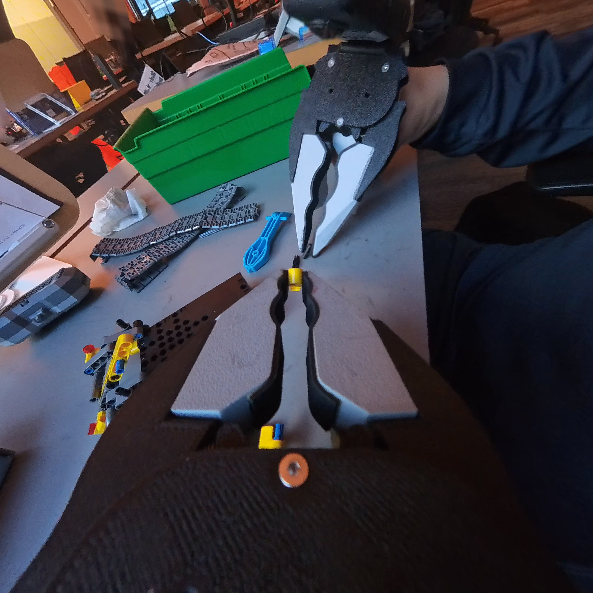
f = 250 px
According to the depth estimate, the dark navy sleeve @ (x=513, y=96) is 221 mm from the camera.
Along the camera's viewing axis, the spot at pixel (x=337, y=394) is 68 mm out.
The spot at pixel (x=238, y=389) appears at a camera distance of 70 mm.
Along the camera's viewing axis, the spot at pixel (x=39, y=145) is 1355 mm out.
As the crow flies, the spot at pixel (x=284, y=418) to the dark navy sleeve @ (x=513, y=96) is 332 mm.
